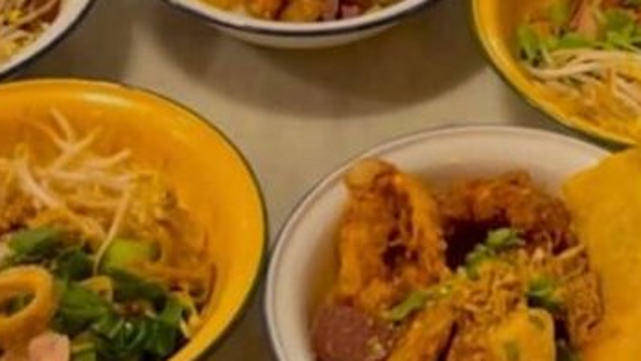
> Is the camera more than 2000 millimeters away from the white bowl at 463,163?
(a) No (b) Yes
(a)
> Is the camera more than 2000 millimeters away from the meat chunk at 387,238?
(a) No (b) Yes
(a)
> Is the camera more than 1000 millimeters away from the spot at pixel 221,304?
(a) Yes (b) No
(b)
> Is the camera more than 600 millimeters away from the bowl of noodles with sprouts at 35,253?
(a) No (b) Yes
(b)
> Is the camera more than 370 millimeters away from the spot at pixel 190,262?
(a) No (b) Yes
(b)
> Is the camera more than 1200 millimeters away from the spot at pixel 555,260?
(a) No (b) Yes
(a)
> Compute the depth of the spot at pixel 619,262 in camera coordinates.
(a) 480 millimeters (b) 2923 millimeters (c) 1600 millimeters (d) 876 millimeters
(d)
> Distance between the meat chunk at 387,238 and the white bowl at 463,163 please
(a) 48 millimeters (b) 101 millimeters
(a)
